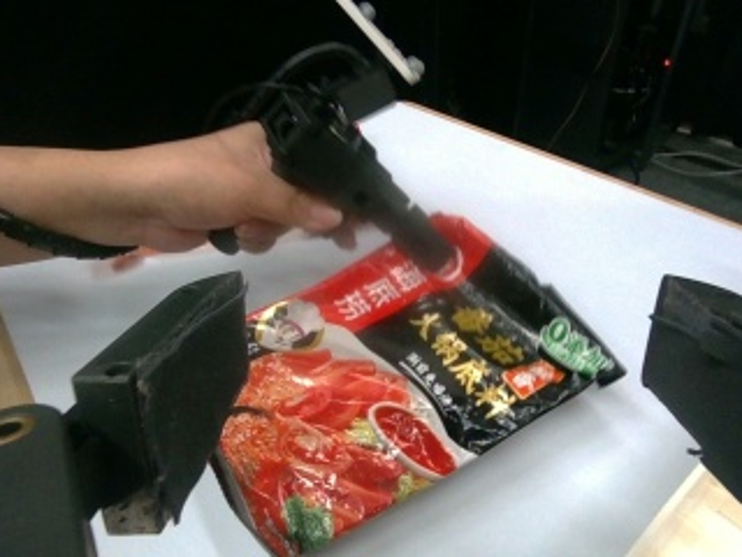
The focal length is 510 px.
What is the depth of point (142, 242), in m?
0.31
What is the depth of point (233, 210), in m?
0.29
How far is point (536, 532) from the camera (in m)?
0.23
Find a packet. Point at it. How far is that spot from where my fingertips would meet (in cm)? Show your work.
Where the fingertips would meet: at (435, 307), depth ≈ 11.2 cm
Packet: at (411, 363), depth ≈ 28.3 cm
Forward = object depth - fingertip depth = 28.3 - 11.2 = 17.1 cm
Right of the fingertips ≈ 0.0 cm
Down from the fingertips ≈ 4.1 cm
Distance = sqrt(forward^2 + right^2 + down^2) = sqrt(17.1^2 + 0.0^2 + 4.1^2) = 17.6 cm
